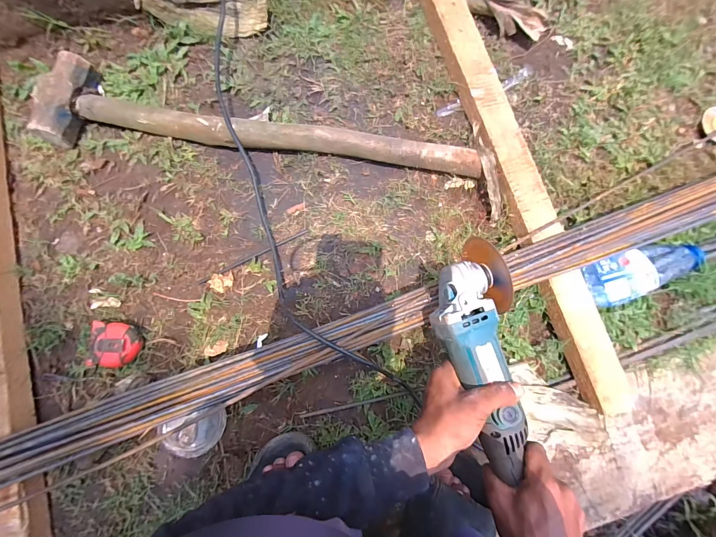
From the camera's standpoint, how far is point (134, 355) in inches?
18.08

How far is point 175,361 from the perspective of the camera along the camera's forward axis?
47.1 centimetres

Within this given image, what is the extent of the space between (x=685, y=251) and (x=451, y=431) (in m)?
0.491

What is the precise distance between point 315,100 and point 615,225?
501 mm

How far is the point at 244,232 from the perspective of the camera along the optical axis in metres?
0.499

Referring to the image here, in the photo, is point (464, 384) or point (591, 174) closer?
point (464, 384)

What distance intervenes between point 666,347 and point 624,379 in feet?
0.409

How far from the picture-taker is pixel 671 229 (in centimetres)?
50.1

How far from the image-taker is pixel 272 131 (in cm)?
47.3

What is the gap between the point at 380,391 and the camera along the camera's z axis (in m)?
0.486

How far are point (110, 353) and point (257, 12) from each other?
0.576 metres

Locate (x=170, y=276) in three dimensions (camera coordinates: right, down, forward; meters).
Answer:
(-0.287, 0.013, 0.488)

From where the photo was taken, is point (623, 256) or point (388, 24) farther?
point (388, 24)

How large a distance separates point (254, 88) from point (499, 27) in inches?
16.91

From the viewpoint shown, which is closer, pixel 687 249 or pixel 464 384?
pixel 464 384

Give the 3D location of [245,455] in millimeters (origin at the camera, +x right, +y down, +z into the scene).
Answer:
(-167, 278, 474)

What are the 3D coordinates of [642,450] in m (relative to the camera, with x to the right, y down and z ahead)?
(0.436, 0.280, 0.488)

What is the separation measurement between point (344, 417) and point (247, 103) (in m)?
0.525

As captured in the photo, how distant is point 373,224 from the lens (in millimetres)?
506

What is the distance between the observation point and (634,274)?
48.5 centimetres

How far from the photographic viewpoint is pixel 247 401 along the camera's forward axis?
0.482 meters
